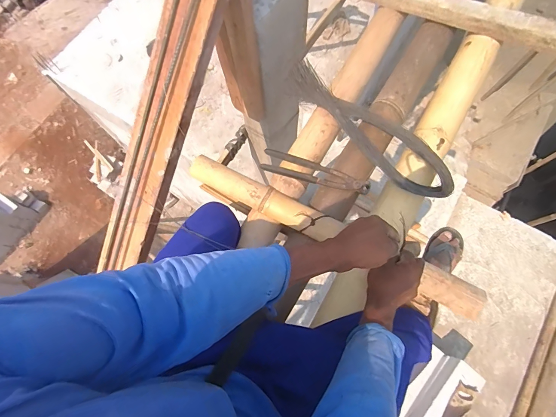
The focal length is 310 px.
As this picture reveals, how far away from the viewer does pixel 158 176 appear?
26.04 inches

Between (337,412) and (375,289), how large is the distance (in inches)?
8.00

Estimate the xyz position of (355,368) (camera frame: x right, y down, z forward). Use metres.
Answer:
(0.095, 0.194, 0.382)

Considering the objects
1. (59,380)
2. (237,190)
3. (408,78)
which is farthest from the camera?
(408,78)

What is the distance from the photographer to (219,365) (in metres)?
0.450

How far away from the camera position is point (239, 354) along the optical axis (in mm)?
469

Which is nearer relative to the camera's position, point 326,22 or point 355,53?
point 355,53

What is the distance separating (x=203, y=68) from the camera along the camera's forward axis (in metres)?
0.584

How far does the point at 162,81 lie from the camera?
600 mm

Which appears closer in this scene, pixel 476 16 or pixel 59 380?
pixel 59 380

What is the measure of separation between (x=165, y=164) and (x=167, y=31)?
0.817 ft

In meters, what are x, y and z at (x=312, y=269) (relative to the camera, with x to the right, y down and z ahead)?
(0.044, 0.078, 0.401)

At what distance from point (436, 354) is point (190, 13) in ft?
8.572

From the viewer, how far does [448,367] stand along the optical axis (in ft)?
7.058

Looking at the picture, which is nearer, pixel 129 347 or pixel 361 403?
pixel 129 347

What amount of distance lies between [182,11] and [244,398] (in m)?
0.638

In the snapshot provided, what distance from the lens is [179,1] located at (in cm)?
55.6

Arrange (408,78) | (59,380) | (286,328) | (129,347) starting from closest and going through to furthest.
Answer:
(59,380)
(129,347)
(286,328)
(408,78)

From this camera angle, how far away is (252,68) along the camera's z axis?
0.790 metres

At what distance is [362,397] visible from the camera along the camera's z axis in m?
0.339

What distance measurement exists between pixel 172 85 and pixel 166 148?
0.405 ft

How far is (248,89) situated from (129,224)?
482mm

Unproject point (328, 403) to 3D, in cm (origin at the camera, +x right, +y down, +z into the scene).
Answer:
(5.7, 21.7, 34.9)
